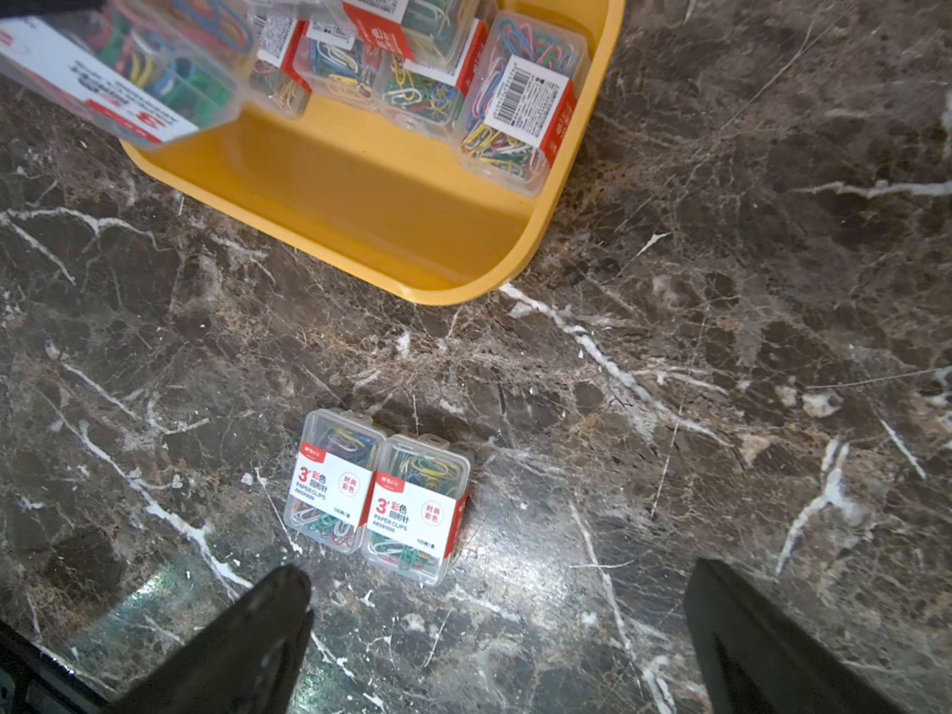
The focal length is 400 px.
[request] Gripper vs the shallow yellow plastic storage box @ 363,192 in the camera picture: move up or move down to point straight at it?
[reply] up
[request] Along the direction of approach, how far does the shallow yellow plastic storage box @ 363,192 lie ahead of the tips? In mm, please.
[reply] 196
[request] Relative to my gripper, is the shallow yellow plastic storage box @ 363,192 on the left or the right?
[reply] left
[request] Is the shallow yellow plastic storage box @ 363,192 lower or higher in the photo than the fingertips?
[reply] higher
